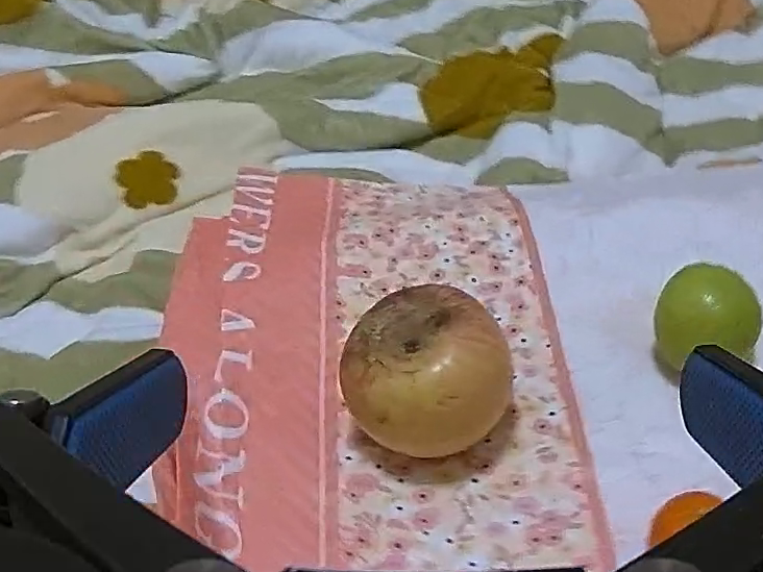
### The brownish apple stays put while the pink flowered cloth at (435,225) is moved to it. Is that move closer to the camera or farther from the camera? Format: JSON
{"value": "closer"}

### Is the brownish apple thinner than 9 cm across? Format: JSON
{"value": true}

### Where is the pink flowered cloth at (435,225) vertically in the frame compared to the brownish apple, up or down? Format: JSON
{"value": "up"}

